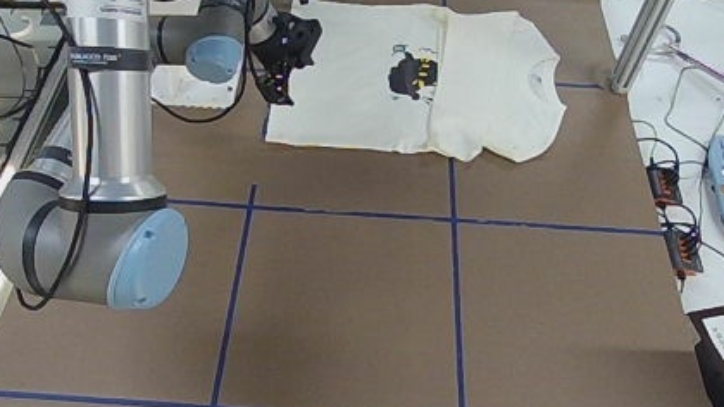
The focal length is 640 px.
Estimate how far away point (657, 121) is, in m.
1.541
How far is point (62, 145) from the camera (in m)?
0.810
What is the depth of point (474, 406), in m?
1.026
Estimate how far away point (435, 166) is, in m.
1.318
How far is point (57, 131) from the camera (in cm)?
82.7
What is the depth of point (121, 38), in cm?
65.3
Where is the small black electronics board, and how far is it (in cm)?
(664, 178), 137.7 cm
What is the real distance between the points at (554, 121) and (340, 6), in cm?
62.2
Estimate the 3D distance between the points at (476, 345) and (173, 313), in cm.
52.9
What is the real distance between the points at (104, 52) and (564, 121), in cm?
104.5
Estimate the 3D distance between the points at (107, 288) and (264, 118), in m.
0.779
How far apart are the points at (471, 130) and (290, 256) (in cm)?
47.9
